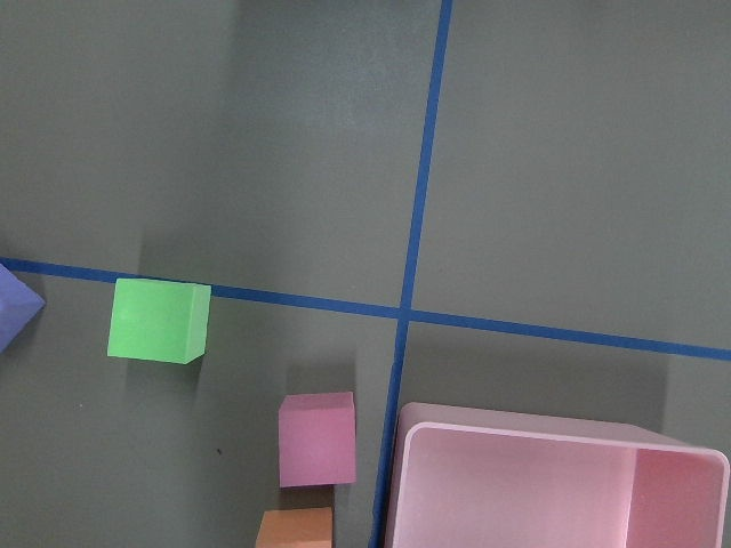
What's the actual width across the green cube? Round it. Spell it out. Seven centimetres.
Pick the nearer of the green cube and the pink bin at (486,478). The green cube.
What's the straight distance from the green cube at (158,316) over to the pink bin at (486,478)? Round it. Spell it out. Thirty-two centimetres.
